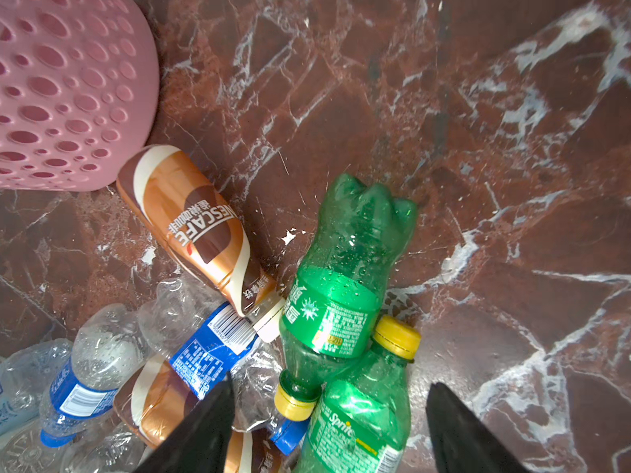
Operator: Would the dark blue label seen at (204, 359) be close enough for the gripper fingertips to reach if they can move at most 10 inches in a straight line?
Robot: yep
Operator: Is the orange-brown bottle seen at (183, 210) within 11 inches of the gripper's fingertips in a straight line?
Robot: yep
